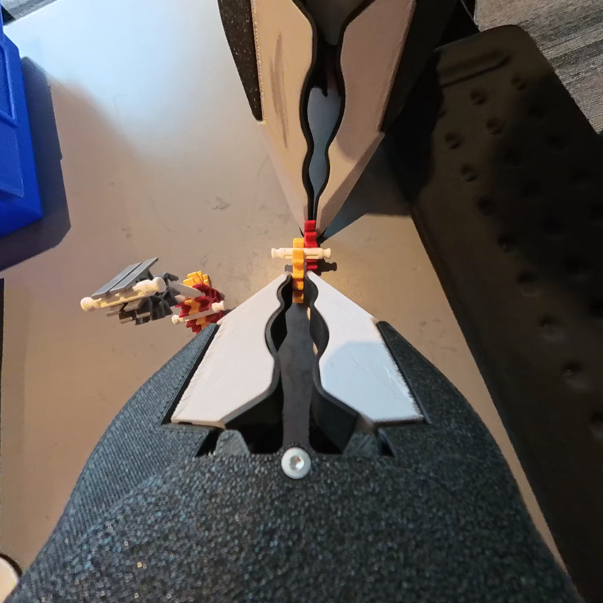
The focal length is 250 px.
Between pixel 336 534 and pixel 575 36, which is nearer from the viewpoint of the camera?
pixel 336 534

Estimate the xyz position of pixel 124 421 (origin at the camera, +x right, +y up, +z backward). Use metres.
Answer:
(-0.044, -0.030, -0.063)

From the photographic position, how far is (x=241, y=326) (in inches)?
3.68

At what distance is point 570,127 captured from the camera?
0.439 ft

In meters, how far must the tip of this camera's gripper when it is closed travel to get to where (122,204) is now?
0.15

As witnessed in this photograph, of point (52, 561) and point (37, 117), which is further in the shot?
point (37, 117)

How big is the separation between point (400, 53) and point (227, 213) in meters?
0.12

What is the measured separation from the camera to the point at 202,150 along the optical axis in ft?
0.62

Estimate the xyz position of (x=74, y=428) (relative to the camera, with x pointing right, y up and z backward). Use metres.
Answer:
(-0.149, -0.084, -0.167)

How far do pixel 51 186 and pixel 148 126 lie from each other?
9.3cm

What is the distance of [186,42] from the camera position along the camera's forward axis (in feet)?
0.69

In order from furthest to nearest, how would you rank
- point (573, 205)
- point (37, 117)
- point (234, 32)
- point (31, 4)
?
point (31, 4)
point (37, 117)
point (573, 205)
point (234, 32)

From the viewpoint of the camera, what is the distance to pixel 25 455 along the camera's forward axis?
168 millimetres

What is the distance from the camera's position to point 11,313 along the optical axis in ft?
0.62

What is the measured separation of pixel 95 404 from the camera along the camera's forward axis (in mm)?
168

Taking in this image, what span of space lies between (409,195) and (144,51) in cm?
25.5

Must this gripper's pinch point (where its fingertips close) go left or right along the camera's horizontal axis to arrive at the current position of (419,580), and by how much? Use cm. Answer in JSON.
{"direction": "right", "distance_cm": 1.7}

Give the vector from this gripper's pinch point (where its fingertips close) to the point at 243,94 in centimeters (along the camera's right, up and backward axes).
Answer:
(-4.4, 14.2, -4.1)

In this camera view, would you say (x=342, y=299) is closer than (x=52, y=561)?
No

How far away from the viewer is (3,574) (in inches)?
6.05

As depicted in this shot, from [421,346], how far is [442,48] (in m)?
0.18

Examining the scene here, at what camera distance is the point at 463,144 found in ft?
0.46

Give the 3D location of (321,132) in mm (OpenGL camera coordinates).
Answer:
(14, 118, -177)

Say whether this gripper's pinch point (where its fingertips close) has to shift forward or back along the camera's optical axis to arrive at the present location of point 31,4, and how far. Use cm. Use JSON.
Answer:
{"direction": "forward", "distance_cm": 125.1}

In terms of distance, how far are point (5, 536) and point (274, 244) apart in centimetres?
25.4

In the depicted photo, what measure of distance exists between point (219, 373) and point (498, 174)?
168 millimetres

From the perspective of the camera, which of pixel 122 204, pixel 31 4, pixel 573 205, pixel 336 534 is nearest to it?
pixel 336 534
